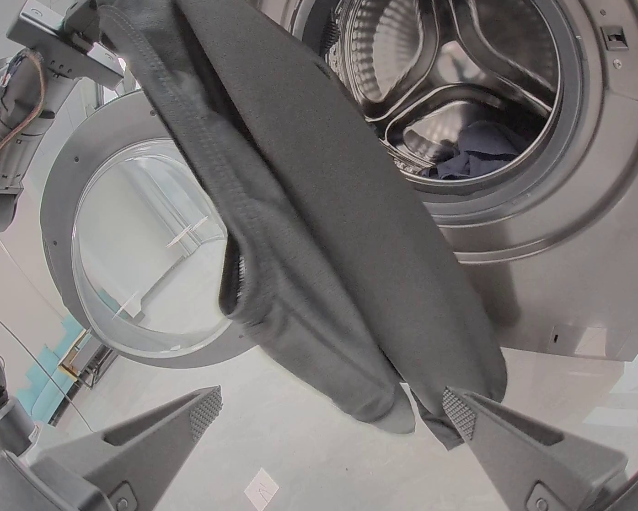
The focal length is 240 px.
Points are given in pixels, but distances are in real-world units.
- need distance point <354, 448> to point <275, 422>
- 22.7 centimeters
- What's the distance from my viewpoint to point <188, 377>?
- 86.1 centimeters
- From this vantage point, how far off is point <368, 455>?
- 34.2 centimeters
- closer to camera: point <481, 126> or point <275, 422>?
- point <481, 126>
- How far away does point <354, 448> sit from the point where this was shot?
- 36.6 centimeters
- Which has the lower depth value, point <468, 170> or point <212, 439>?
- point <468, 170>
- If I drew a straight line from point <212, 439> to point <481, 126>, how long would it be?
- 97.5 centimeters
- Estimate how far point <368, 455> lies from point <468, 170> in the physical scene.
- 52.0 centimeters
